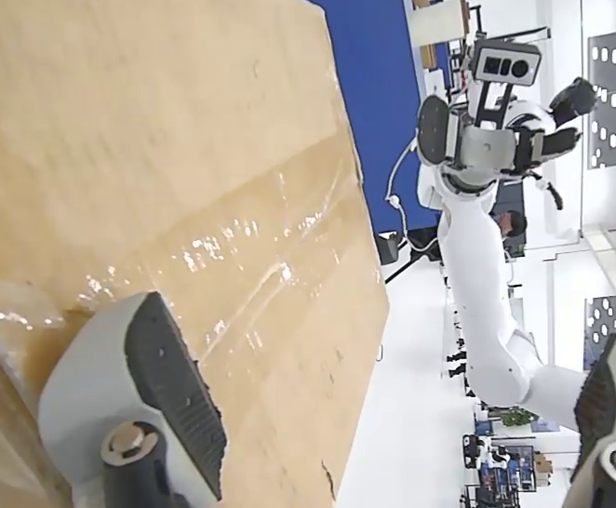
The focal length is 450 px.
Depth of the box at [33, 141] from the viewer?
10.2 centimetres
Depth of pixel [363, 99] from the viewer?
111.3 centimetres
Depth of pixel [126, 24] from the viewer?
13.7 centimetres
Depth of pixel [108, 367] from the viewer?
8.7 centimetres
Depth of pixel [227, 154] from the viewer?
17.9 centimetres
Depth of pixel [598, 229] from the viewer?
658.6 centimetres
